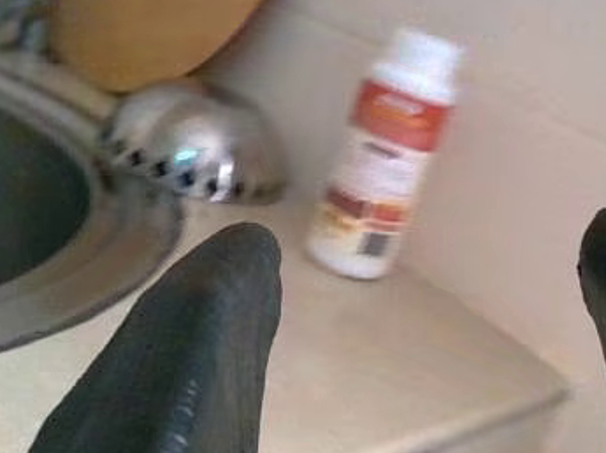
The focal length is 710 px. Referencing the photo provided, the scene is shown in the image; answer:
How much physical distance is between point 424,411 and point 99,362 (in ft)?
0.77

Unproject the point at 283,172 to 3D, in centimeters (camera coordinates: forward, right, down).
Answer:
(47.3, -1.2, -3.6)

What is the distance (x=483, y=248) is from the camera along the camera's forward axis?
39.8 centimetres

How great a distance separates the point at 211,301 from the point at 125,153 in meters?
0.39

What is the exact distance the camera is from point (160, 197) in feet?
1.37

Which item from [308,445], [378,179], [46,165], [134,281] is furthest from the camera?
[46,165]

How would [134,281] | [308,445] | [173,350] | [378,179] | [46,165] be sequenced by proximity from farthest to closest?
[46,165]
[378,179]
[134,281]
[308,445]
[173,350]

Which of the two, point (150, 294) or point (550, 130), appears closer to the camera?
point (150, 294)

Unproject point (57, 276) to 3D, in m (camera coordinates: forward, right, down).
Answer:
(0.298, -0.099, 0.020)

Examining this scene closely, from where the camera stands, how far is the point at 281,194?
46.9 centimetres

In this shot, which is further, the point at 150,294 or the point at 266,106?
the point at 266,106

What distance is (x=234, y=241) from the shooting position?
3.67 inches

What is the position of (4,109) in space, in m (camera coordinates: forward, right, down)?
(0.497, -0.201, -0.080)

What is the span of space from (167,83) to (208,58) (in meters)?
0.06

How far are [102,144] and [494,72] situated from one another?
0.817ft

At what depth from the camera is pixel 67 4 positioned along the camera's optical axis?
0.62 meters

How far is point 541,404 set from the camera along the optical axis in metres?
0.34

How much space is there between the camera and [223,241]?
0.305ft

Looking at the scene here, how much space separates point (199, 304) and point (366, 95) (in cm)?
30.9

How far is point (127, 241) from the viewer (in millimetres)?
351

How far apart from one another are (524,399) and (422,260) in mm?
120

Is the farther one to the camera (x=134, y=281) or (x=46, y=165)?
(x=46, y=165)

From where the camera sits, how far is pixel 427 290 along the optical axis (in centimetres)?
41.0
